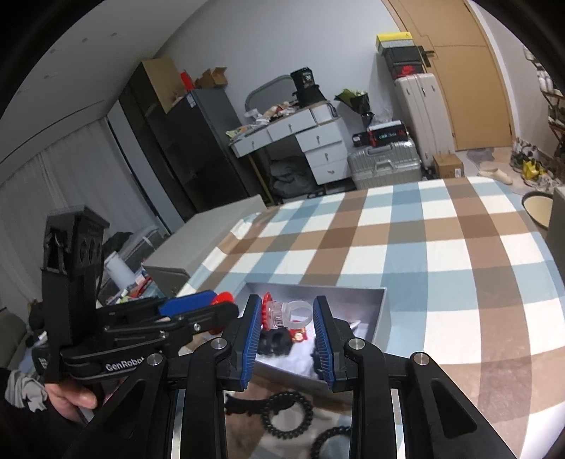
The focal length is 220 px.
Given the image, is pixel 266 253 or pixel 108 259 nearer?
pixel 266 253

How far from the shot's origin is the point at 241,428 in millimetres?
169

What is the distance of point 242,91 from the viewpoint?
1.83 meters

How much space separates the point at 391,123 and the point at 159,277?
4.683ft

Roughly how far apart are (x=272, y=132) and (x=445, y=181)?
4.895ft

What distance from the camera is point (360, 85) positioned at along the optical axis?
145.9 centimetres

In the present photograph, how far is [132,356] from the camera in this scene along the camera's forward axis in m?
0.09

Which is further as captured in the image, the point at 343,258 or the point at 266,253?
the point at 266,253

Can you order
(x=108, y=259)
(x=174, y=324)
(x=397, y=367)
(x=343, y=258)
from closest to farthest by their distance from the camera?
(x=397, y=367) → (x=174, y=324) → (x=343, y=258) → (x=108, y=259)

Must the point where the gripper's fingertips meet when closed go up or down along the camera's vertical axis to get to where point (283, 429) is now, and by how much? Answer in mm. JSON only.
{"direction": "down", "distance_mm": 143}

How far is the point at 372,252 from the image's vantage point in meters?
0.32

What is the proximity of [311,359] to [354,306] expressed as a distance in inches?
3.01

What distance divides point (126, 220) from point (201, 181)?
5.339ft

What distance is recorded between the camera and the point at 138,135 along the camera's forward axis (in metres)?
2.10

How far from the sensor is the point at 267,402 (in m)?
0.18

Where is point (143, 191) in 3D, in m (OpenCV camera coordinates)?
(-2.176, -0.804, 2.672)

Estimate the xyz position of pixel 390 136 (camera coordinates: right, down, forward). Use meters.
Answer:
(0.621, -0.667, 1.109)

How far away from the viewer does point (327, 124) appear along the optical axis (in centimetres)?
141.6

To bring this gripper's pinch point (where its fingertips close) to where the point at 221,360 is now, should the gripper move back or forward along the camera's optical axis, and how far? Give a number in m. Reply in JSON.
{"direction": "back", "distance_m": 0.058}

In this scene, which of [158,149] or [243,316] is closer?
[243,316]

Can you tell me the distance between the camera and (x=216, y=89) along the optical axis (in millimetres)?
1761

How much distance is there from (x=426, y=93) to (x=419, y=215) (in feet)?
4.26

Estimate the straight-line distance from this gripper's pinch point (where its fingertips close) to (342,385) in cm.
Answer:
7.0

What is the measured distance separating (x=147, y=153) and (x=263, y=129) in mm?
1820

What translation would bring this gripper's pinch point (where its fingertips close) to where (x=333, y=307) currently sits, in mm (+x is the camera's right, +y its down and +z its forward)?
(49, 31, 100)

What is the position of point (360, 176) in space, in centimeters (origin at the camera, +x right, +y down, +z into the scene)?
(47.3, -45.3, 132.5)

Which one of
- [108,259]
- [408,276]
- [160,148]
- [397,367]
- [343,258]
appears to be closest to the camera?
[397,367]
